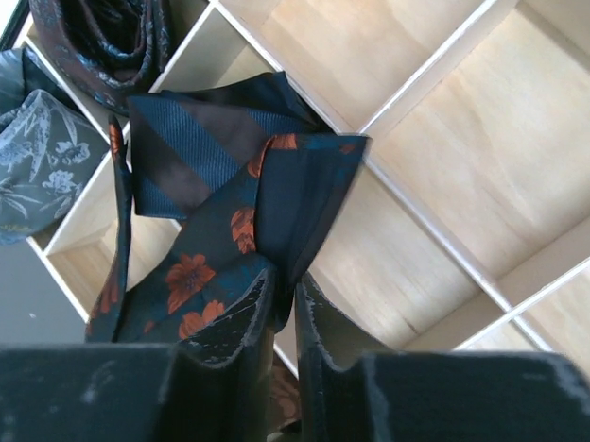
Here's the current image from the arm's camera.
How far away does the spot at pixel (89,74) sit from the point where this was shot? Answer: around 8.6 inches
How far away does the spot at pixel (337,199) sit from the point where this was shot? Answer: around 5.3 inches
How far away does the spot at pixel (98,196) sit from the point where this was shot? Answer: around 10.4 inches
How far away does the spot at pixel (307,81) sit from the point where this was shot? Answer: around 9.0 inches
